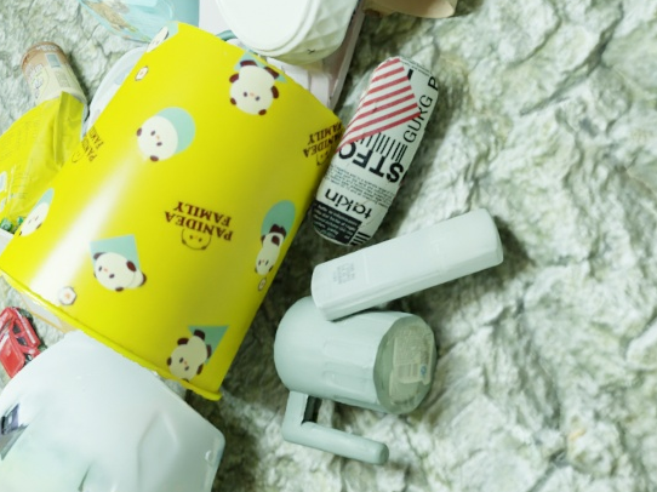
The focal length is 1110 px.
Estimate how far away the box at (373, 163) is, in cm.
94.5
